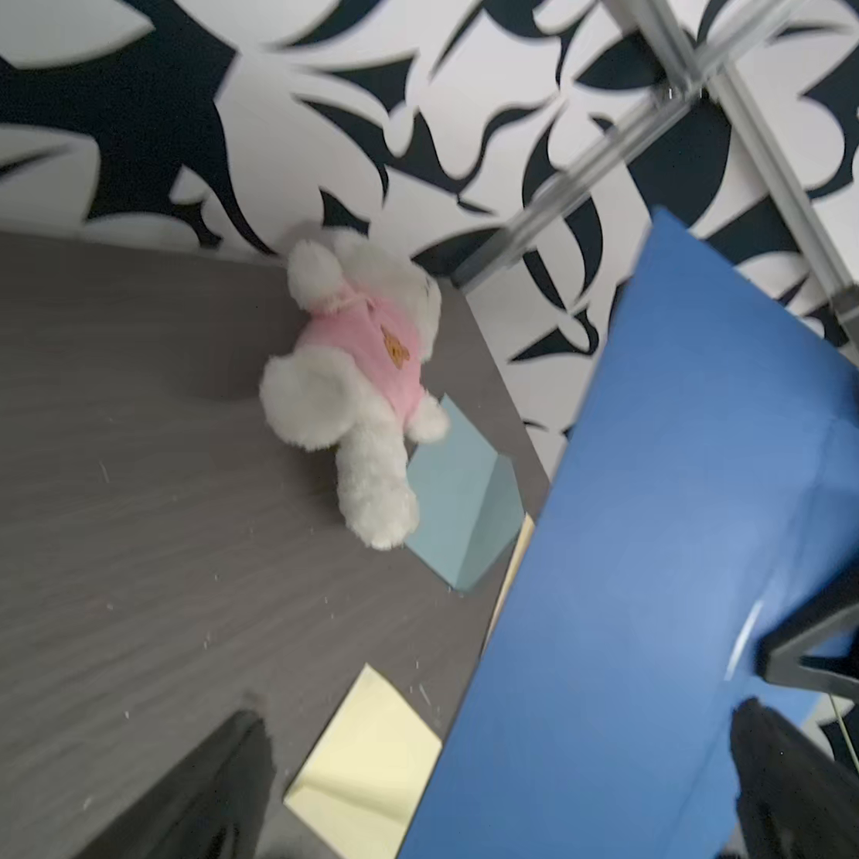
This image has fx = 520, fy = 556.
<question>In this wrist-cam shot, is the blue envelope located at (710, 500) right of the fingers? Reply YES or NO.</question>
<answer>YES</answer>
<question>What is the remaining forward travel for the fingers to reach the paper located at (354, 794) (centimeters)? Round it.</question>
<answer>18</answer>
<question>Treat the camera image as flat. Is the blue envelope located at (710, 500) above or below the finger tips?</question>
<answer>above</answer>
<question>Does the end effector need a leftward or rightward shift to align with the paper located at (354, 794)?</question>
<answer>left</answer>
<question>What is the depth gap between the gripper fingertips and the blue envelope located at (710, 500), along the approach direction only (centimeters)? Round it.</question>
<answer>8</answer>
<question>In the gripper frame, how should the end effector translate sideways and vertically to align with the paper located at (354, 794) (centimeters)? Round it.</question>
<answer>11 to the left, 31 down</answer>
